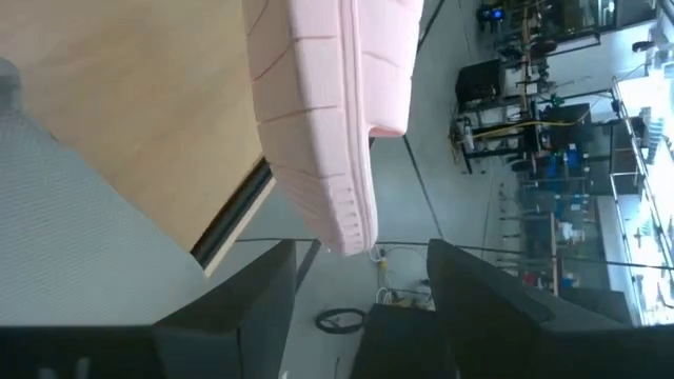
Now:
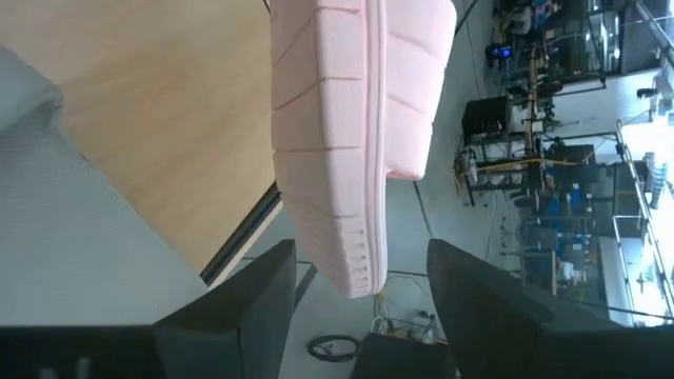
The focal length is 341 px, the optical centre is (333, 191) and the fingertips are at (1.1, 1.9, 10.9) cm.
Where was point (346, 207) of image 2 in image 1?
[331, 166]
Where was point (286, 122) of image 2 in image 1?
[267, 90]
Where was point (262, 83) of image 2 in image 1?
[239, 56]
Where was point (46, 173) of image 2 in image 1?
[15, 156]
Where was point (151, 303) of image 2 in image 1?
[143, 284]
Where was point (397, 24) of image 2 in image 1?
out of view
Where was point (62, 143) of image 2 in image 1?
[28, 124]
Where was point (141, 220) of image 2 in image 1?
[123, 201]
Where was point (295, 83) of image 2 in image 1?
[271, 49]
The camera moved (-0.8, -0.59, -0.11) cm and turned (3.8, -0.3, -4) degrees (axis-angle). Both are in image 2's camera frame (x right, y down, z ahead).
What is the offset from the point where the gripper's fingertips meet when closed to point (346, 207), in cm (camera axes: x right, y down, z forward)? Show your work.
Same point in image 1: (331, 166)
Lens distortion: small
Corrected for the turn = (331, 166) rotated by (-3.8, 0.3, 4) degrees = (334, 189)
Disparity in y = 189 - 207 = -18 px
Pixels from centre = 189 - 191 = -2 px
Depth = (focal length × move down - pixels from centre × move ahead) / disparity = (341 × (-0.59) - (-2) × (-0.11)) / (-18) = (-201.19 - 0.22) / (-18) = -201.41 / (-18) = 11.2 cm
Right of the camera = (x - centre x) × depth / focal length = (346 - 333) × 11.2 / 341 = 0.4 cm
Down from the camera = (y - centre y) × depth / focal length = (207 - 191) × 11.2 / 341 = 0.5 cm
From the fingertips = (right, down, depth) - fingertips = (0.4, 0.5, 11.2) - (1.1, 1.9, 10.9) = (-0.7, -1.4, 0.3) cm
If I closed now, would that point be between the fingertips? maybe
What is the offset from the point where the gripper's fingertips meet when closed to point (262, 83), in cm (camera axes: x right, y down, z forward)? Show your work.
Same point in image 1: (239, 56)
Lens distortion: small, but there's too little parallax to triangulate reliably
Estimated depth ≈ 25.8 cm
Right of the camera = (x - centre x) × depth / focal length = (262 - 333) × 25.8 / 341 = -5.4 cm
Down from the camera = (y - centre y) × depth / focal length = (83 - 191) × 25.8 / 341 = -8.2 cm
From the fingertips = (right, down, depth) - fingertips = (-5.4, -8.2, 25.8) - (1.1, 1.9, 10.9) = (-6.5, -10.1, 14.9) cm
If I closed now, would that point be between the fingertips? no
